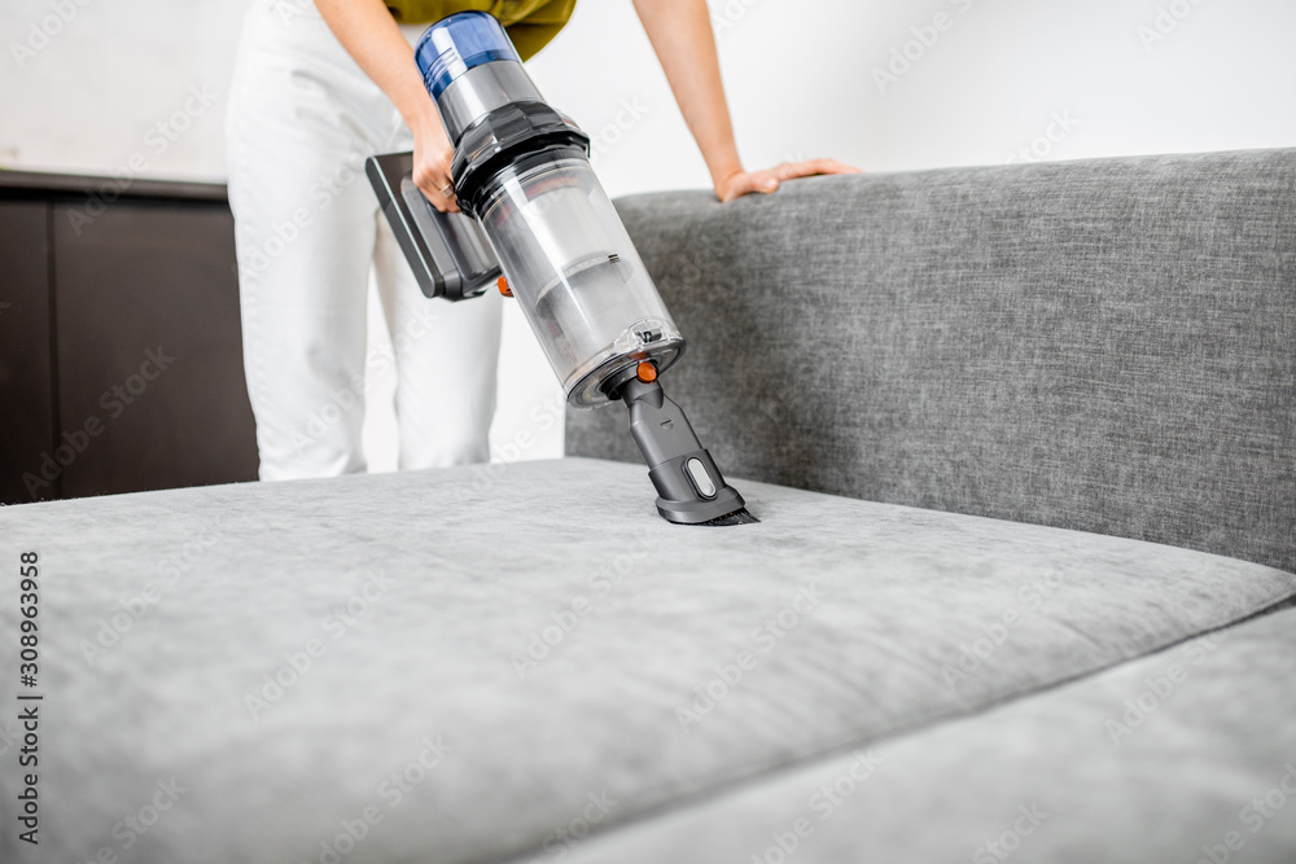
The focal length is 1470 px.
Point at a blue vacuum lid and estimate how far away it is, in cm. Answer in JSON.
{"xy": [460, 48], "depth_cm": 121.4}
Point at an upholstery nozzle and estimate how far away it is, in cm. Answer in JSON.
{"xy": [678, 460], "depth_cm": 118.7}
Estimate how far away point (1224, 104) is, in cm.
143.2
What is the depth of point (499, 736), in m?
0.786
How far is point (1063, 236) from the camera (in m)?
1.224
